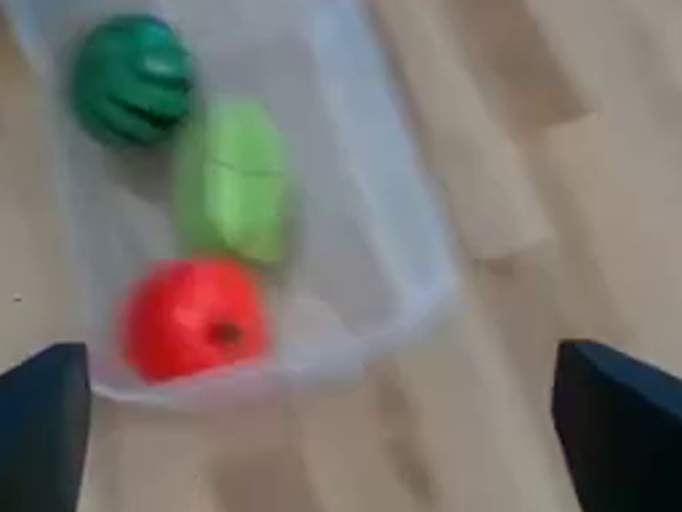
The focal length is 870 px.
[request] is the striped round green fruit near <131, 84> over 4 inches wide
[reply] nope
[request] Tell me the width of the red fruit near <195, 329> in the real world. Give it in inches. Reply in plain English.
[reply] My estimate is 2.2 inches.
[request] Distance, the striped round green fruit near <131, 84> to the red fruit near <195, 329>, in inches? Reply in plain English.
[reply] They're about 4.4 inches apart.
[request] What depth does the camera see the striped round green fruit near <131, 84> at, in inches? Reply in plain English.
[reply] I'd estimate 14.6 inches.
[request] distance from camera to the red fruit near <195, 329>, in inches? Reply in plain English.
[reply] That's 13.0 inches.
